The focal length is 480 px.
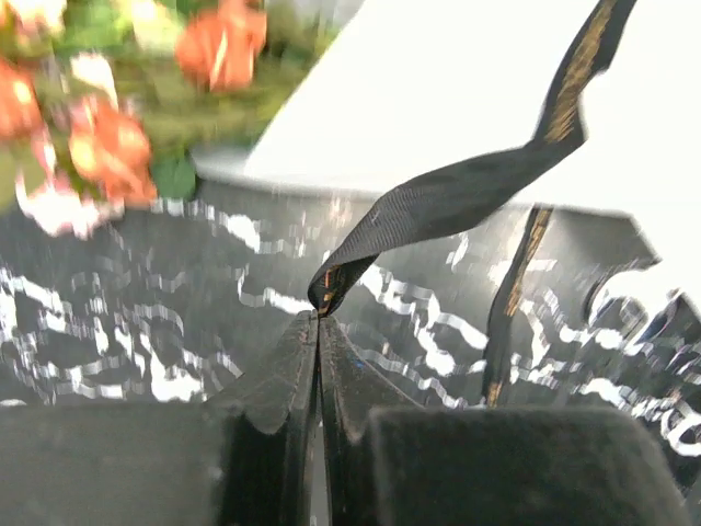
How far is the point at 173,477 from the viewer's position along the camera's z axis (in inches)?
1.17

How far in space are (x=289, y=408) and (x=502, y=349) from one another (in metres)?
0.28

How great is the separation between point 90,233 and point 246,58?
18.4 cm

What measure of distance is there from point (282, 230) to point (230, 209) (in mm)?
40

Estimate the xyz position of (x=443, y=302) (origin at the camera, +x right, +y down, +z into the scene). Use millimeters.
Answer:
(63, 27, 326)

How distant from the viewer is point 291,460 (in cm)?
6.2

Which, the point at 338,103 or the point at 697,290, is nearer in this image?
the point at 338,103

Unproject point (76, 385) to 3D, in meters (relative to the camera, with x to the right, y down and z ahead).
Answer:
(-0.208, 0.092, 0.344)

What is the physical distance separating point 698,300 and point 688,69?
0.474 ft

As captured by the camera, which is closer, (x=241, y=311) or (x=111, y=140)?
(x=111, y=140)

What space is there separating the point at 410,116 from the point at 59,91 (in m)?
0.20

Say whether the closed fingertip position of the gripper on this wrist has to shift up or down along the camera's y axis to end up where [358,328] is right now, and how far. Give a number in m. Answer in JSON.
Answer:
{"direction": "down", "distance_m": 0.026}

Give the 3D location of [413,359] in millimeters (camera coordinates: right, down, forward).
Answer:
(43, 67, 329)

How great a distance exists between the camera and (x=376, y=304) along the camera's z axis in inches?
12.93

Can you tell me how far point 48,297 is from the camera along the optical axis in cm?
34.1

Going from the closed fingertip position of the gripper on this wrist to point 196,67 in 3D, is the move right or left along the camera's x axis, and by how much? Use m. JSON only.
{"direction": "left", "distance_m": 0.071}

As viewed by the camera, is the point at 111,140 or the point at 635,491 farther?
the point at 111,140

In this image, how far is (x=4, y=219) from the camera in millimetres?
340

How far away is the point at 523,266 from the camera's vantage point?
1.056ft

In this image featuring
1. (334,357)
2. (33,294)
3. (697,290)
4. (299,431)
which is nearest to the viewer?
(299,431)

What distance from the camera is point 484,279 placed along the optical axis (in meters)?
0.32

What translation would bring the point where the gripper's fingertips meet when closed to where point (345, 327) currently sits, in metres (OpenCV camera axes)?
(0.007, 0.025, 0.182)

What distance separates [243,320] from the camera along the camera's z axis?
334 millimetres

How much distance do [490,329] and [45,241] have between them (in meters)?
0.33

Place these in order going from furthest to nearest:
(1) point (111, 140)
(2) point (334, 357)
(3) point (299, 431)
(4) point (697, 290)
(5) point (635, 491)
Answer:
(4) point (697, 290) → (1) point (111, 140) → (2) point (334, 357) → (3) point (299, 431) → (5) point (635, 491)

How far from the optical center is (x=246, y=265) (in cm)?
33.2

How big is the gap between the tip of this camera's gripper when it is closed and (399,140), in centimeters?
15.6
